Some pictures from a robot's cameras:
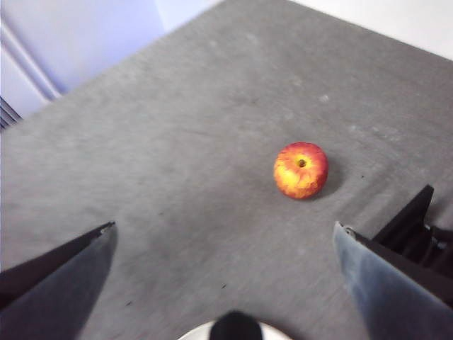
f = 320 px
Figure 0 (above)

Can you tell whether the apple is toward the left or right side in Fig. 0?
Right
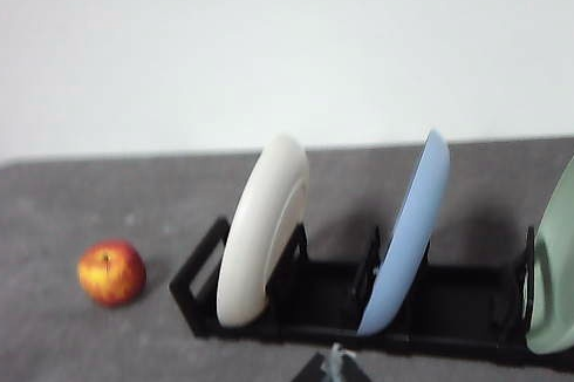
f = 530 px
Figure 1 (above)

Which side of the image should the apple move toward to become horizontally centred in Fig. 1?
Right
